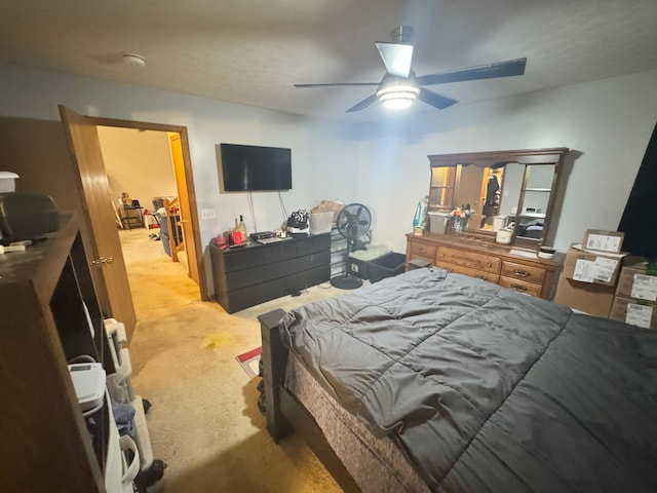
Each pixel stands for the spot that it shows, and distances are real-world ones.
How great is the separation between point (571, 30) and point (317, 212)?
8.51 ft

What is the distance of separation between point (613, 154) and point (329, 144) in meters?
2.93

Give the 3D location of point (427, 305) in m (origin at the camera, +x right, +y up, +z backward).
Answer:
(0.57, -0.34, -1.53)

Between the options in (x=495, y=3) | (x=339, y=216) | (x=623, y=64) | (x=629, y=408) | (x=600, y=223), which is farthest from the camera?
(x=339, y=216)

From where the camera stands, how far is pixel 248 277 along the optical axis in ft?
9.69

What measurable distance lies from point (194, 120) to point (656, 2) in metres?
3.20

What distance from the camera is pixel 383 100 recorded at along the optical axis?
1.70 m

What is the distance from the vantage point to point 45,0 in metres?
1.18

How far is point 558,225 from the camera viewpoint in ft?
8.35

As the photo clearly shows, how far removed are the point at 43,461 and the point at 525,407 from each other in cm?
126

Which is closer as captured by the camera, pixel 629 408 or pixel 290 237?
pixel 629 408

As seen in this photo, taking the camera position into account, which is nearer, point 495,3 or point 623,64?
point 495,3

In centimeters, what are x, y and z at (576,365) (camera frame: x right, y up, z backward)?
(102, -49, -109)

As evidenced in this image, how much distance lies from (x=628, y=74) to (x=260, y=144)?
130 inches

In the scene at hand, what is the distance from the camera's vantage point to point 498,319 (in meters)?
1.41

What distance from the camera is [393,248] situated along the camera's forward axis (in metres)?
3.99

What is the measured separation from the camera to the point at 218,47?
1.65 m

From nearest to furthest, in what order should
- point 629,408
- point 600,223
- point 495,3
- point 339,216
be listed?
1. point 629,408
2. point 495,3
3. point 600,223
4. point 339,216

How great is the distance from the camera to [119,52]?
171 centimetres

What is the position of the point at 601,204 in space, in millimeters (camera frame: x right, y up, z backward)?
(2340, 357, -2283)

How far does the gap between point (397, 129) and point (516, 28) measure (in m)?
2.23

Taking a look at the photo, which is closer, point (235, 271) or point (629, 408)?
point (629, 408)

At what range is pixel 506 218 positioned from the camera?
276 centimetres
